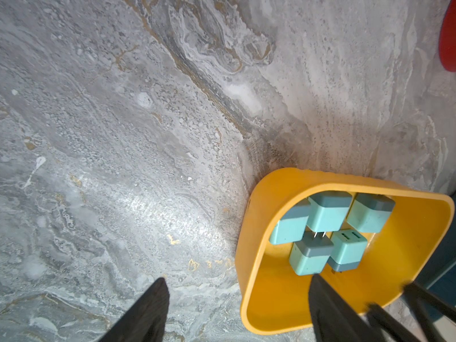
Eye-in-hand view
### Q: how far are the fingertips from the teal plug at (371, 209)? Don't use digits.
twenty-one centimetres

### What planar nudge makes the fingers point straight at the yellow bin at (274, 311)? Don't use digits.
four centimetres right, thirteen centimetres down

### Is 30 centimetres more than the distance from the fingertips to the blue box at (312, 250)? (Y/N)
Y

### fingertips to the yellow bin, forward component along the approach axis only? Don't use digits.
six centimetres

